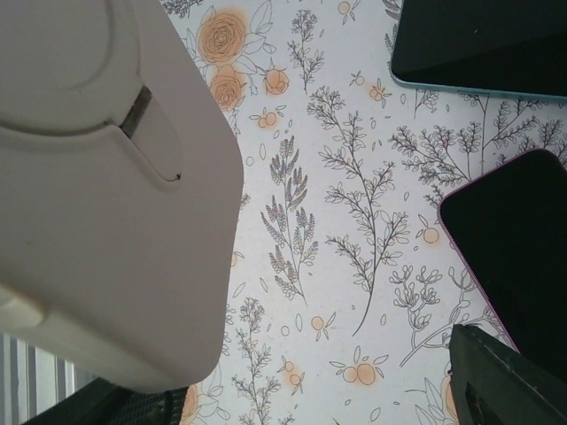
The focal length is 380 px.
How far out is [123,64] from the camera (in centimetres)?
6.6

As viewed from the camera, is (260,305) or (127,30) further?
(260,305)

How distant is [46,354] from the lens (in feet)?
1.036

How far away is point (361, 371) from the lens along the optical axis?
0.750ft

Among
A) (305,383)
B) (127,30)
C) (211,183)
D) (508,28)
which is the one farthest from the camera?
(305,383)

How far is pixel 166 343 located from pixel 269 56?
0.789ft

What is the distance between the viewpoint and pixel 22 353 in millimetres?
324

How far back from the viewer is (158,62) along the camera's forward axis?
0.256 ft

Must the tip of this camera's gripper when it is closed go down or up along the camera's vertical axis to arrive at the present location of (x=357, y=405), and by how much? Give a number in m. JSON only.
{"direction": "down", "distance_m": 0.083}

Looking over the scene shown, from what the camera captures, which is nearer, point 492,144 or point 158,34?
point 158,34

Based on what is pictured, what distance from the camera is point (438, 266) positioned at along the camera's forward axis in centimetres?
21.7

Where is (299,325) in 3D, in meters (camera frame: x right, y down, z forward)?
(0.011, 0.073, 0.245)

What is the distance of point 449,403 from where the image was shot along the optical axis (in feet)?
0.687

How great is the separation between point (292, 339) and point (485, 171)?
0.516 ft

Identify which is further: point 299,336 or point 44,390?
point 44,390

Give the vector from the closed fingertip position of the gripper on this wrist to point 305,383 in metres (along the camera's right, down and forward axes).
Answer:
(0.004, 0.075, 0.147)

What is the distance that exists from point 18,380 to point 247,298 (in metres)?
0.215

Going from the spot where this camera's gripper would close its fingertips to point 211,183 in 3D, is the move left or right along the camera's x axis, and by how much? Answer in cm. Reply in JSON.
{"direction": "left", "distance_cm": 2.6}

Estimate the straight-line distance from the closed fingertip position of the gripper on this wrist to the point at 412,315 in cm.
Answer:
14.5

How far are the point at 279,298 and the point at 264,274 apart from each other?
0.019m

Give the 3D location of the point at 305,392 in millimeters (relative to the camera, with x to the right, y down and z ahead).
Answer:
(14, 115, 241)

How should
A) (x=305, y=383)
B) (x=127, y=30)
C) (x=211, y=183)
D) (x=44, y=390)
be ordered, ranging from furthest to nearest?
1. (x=44, y=390)
2. (x=305, y=383)
3. (x=211, y=183)
4. (x=127, y=30)

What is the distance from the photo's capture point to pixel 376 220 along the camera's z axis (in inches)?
9.12

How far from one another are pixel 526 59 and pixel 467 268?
12.1cm

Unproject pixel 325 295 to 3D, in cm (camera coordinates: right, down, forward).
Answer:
(2.7, 5.3, 24.0)

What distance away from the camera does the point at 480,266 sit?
203 millimetres

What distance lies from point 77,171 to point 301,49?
232 mm
